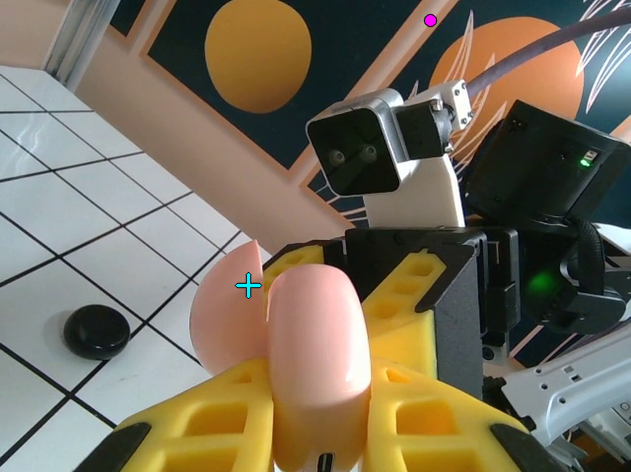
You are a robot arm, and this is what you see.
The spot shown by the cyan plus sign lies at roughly 91mm from the camera.
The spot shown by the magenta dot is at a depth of 578mm.
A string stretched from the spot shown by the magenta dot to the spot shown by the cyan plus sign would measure 623mm.
